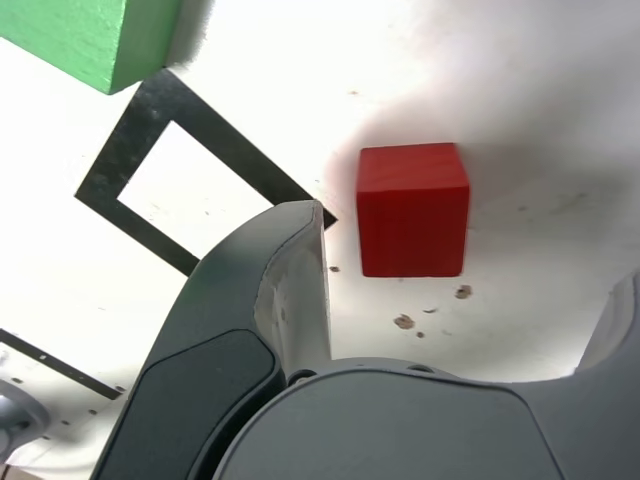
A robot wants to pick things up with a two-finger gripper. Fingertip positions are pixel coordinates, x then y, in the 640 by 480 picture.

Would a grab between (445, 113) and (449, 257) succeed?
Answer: Yes

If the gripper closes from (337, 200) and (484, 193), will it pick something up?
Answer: Yes

